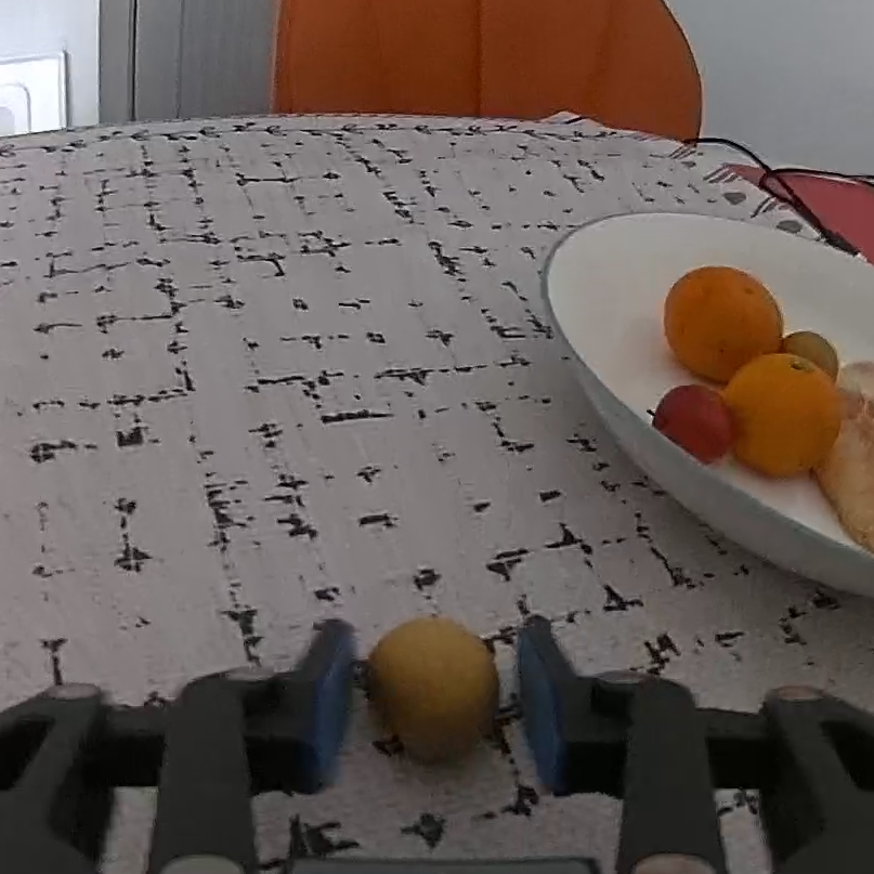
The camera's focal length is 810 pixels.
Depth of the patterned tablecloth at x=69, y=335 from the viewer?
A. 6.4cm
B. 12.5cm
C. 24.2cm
C. 24.2cm
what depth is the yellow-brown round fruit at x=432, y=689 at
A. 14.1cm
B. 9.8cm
A. 14.1cm
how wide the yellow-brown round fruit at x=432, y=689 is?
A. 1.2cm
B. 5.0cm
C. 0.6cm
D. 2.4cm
D. 2.4cm
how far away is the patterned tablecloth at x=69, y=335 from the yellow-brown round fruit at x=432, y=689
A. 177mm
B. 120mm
A. 177mm
